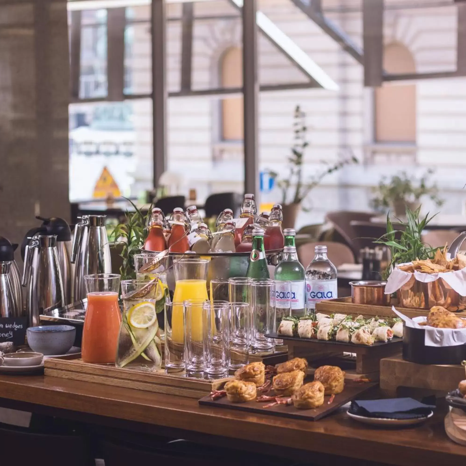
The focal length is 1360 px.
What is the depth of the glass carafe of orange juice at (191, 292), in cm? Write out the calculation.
Opposite edges: (186, 258), (182, 343)
Physical size ≈ 21.2 cm
Size in the image = √((186 - 182)² + (343 - 258)²) = 85 px
Distance from the camera = focal length · physical size / size in the image = 1360 · 21.2 / 85 = 339.2 cm
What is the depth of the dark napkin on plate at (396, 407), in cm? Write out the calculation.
Opposite edges: (349, 408), (434, 408)
Physical size ≈ 18.8 cm
Size in the image = 434 - 349 = 85 px
Distance from the camera = focal length · physical size / size in the image = 1360 · 18.8 / 85 = 300.8 cm
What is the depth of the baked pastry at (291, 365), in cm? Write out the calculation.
Opposite edges: (275, 366), (308, 364)
Physical size ≈ 7.7 cm
Size in the image = √((308 - 275)² + (366 - 364)²) = 33 px
Distance from the camera = focal length · physical size / size in the image = 1360 · 7.7 / 33 = 317.3 cm
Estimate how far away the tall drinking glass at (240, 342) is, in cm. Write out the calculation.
Opposite edges: (233, 302), (232, 374)
Physical size ≈ 17.5 cm
Size in the image = √((233 - 232)² + (374 - 302)²) = 72 px
Distance from the camera = focal length · physical size / size in the image = 1360 · 17.5 / 72 = 330.6 cm
